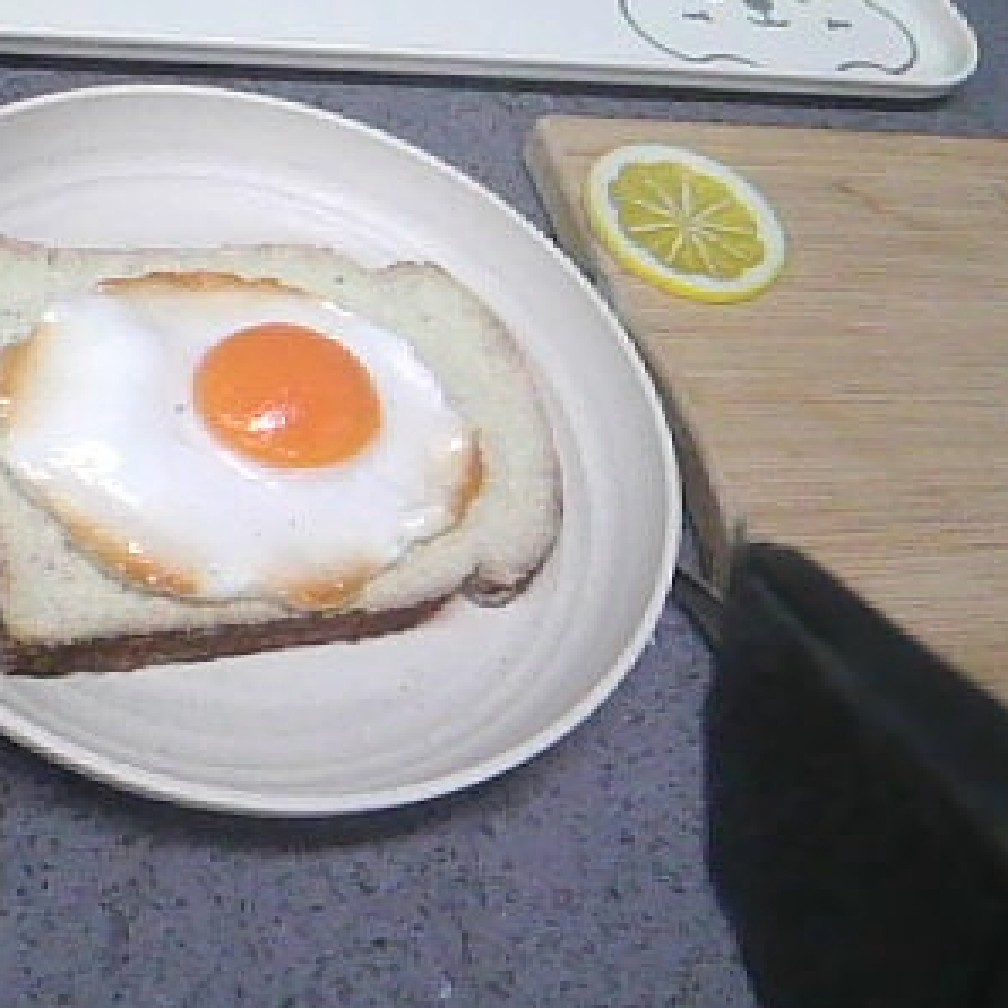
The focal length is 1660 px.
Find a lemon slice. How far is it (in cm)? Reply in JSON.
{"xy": [670, 212], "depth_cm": 45.6}
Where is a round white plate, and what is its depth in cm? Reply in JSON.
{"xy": [405, 717], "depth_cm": 33.6}
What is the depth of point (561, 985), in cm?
31.1
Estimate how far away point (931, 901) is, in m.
0.084
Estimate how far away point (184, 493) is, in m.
0.338
